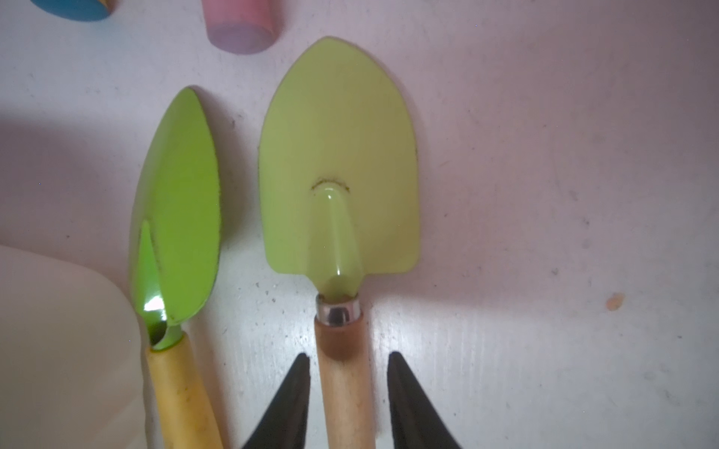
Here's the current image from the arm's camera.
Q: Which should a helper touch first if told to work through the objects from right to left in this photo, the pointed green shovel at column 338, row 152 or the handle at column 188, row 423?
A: the pointed green shovel
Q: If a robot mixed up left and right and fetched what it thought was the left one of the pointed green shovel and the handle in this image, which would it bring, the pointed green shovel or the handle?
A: the pointed green shovel
